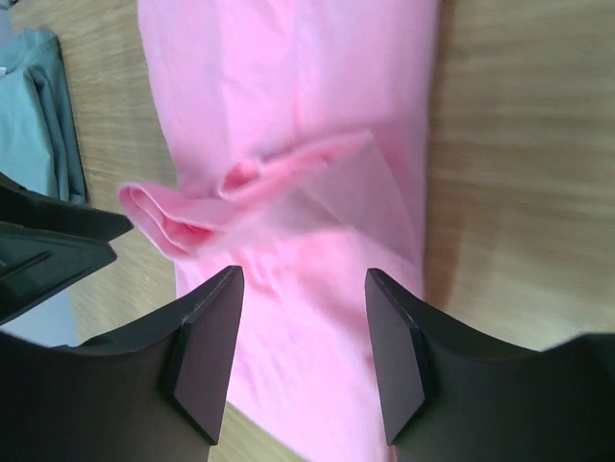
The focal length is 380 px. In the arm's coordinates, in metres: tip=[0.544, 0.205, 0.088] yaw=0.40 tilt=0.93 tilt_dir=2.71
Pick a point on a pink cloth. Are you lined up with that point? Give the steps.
Pink cloth: pixel (291, 103)
Going straight down, the gripper lands at: (365, 252)
Error right in the image ≈ -0.053 m
Error up in the image ≈ 0.071 m
Image right, in the arm's axes = (cos(yaw), sin(yaw)) = (cos(0.40), sin(0.40)) = (0.921, 0.389)
Image up, in the arm's axes = (-sin(yaw), cos(yaw)) = (-0.389, 0.921)
Move = error right × image right + error up × image up = -0.053 × (0.921, 0.389) + 0.071 × (-0.389, 0.921) = (-0.076, 0.045) m
Target = tip + move = (0.544, 0.205) + (-0.076, 0.045) = (0.468, 0.250) m
Distance to move = √((-0.076)² + 0.045²) = 0.088 m
Lined up (within 0.02 m)? 0.088 ≥ 0.02, so no
